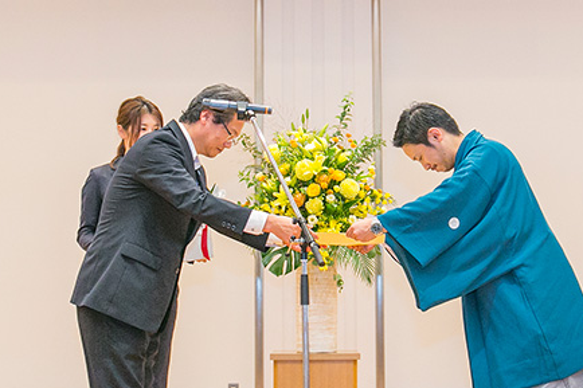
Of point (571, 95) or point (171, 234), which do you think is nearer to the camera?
point (171, 234)

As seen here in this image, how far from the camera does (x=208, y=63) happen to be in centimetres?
581

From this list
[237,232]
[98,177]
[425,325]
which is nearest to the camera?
[237,232]

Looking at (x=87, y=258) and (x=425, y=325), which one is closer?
(x=87, y=258)

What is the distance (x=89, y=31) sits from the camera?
231 inches

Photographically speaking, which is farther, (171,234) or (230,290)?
(230,290)

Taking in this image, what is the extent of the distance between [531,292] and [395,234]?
46cm

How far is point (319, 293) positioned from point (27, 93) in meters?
2.49

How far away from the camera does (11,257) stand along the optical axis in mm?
5803

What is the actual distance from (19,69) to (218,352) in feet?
6.68

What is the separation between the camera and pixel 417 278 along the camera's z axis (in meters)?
2.99

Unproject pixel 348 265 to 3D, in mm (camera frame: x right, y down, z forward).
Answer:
(326, 404, 5560)

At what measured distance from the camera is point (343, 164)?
13.9ft

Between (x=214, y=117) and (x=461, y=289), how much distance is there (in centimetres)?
94

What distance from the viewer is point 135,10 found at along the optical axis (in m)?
5.87

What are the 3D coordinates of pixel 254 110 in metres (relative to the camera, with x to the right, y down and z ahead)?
(-0.10, -0.23, 2.66)

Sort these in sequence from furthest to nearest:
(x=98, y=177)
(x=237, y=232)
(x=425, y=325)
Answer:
(x=425, y=325) → (x=98, y=177) → (x=237, y=232)

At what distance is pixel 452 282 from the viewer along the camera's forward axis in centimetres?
297

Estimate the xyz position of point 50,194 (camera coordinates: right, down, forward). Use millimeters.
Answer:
(-1403, -1, 5819)

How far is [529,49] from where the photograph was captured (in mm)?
5760

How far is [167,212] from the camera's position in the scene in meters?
3.12

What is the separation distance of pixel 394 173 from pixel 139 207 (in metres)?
2.83

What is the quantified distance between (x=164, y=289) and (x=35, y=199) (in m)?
2.96
